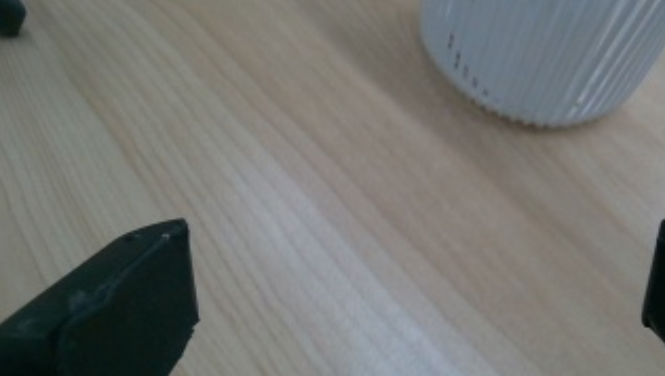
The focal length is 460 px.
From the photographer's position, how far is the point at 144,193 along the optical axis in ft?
0.685

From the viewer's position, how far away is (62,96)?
0.816ft

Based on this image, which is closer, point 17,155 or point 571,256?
point 571,256

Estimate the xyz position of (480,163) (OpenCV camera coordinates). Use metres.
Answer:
(0.070, -0.011, 0.212)

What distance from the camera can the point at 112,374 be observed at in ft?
0.216

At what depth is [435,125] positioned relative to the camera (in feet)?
0.746

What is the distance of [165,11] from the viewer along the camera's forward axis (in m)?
0.290

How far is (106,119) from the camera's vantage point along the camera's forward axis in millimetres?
238

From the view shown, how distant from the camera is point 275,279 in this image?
0.587 feet

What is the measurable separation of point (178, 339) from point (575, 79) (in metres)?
0.190

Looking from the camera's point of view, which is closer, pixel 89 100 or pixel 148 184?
pixel 148 184

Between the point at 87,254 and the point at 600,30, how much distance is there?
0.733ft

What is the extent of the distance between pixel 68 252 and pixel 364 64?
16.8cm

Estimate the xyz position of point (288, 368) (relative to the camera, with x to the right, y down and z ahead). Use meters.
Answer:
(-0.015, 0.063, 0.159)

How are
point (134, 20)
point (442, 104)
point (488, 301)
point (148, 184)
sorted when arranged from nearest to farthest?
point (488, 301) < point (148, 184) < point (442, 104) < point (134, 20)

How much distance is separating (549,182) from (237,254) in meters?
0.142

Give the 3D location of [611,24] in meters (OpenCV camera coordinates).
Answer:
(0.110, -0.065, 0.173)

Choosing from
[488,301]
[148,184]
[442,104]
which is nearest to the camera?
[488,301]

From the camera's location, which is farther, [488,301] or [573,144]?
[573,144]

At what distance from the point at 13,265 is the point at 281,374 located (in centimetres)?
11.8

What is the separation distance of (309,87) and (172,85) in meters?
0.072

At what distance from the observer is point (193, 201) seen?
0.204m

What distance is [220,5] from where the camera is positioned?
29.4 centimetres
